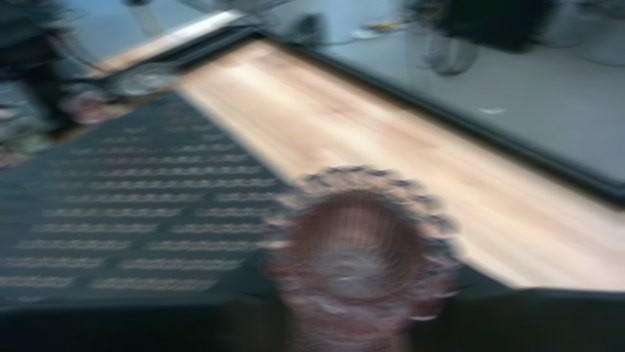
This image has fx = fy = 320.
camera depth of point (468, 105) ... 1.8 m
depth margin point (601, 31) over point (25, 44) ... 1.7 m
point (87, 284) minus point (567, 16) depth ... -2.1 m
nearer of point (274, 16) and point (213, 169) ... point (213, 169)
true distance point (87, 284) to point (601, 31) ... 3.0 m
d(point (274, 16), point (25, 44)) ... 2.7 m
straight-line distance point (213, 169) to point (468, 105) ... 1.9 m
